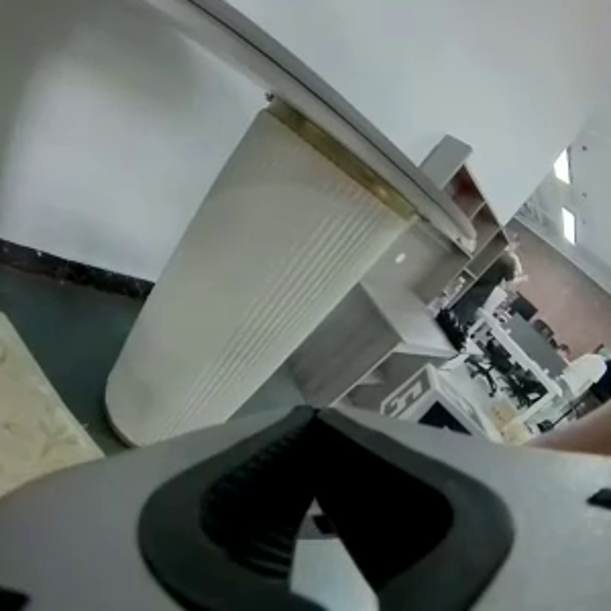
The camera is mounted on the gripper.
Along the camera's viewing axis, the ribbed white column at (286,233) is 40.7 cm out.
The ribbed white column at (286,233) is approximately 24.0 cm in width.
